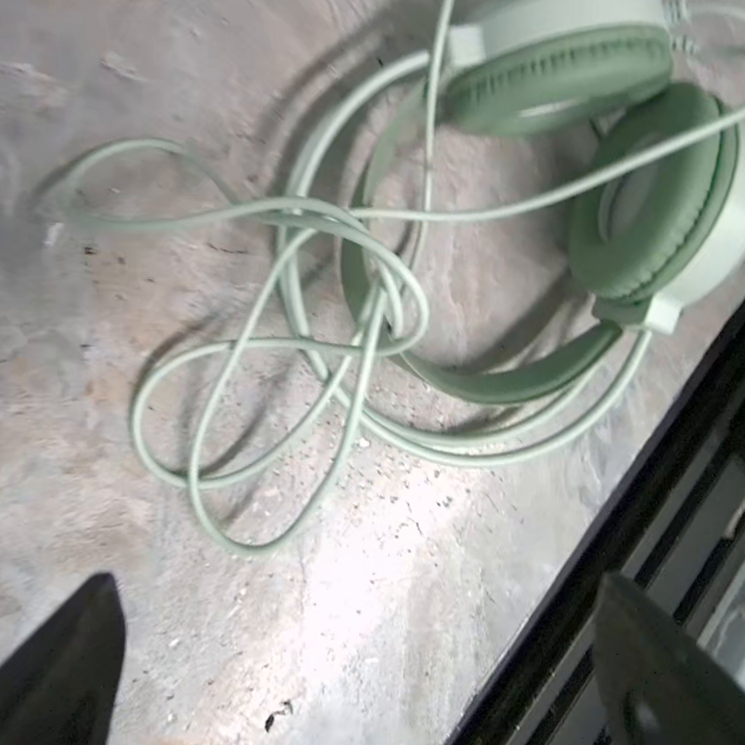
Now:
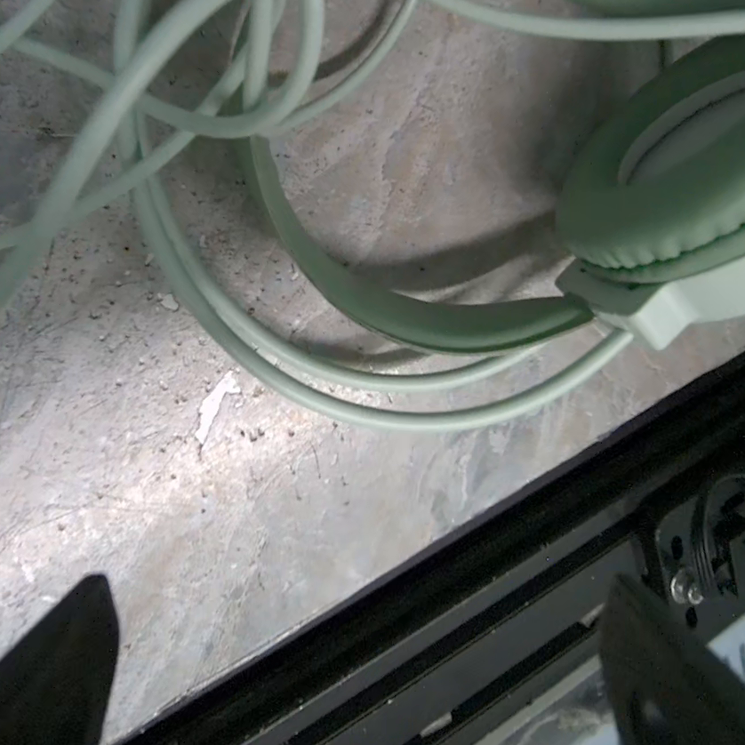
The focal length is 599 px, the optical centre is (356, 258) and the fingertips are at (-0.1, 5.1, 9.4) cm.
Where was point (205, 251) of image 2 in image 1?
[370, 402]
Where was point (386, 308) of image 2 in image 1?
[491, 386]
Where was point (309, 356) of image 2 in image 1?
[458, 435]
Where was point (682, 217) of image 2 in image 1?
[642, 256]
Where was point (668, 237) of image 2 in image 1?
[641, 270]
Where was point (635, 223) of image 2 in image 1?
[618, 268]
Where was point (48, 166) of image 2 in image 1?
[270, 397]
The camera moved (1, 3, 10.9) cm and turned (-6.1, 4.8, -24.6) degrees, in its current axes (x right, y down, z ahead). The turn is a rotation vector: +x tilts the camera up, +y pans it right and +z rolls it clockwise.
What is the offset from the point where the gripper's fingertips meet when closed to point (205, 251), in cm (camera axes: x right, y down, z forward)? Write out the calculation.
Match in image 1: (370, 402)
Lens distortion: small, but non-square pixels can throw off triangulation
Depth ≈ 19.1 cm
Right of the camera = (x − centre x) × depth ÷ focal length = (205 − 356) × 19.1 ÷ 599 = -4.8 cm
Down from the camera = (y − centre y) × depth ÷ focal length = (251 − 258) × 19.1 ÷ 599 = -0.2 cm
From the fingertips = (right, down, depth) − fingertips = (-4.8, -0.2, 19.1) − (-0.1, 5.1, 9.4) = (-4.7, -5.3, 9.7) cm
Between the fingers? no
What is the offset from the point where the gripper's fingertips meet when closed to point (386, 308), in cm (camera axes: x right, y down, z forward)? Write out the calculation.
Match in image 1: (491, 386)
Lens distortion: small, but non-square pixels can throw off triangulation
Depth ≈ 17.4 cm
Right of the camera = (x − centre x) × depth ÷ focal length = (386 − 356) × 17.4 ÷ 599 = 0.9 cm
Down from the camera = (y − centre y) × depth ÷ focal length = (308 − 258) × 17.4 ÷ 599 = 1.5 cm
From the fingertips = (right, down, depth) − fingertips = (0.9, 1.5, 17.4) − (-0.1, 5.1, 9.4) = (1.0, -3.6, 8.0) cm
Between the fingers? no
